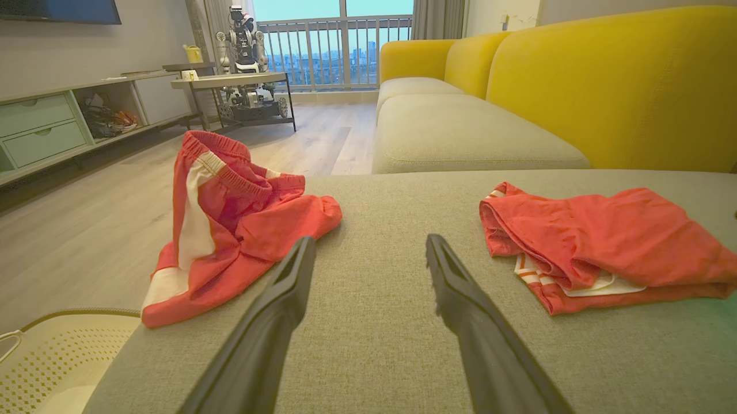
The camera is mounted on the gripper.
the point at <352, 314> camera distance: 0.25m
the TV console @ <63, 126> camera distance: 1.50m
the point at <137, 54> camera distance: 2.36m
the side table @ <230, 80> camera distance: 1.87m
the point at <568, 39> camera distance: 0.89m
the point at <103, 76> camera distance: 2.06m
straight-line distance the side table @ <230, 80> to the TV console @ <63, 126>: 0.98m
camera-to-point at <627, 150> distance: 0.66m
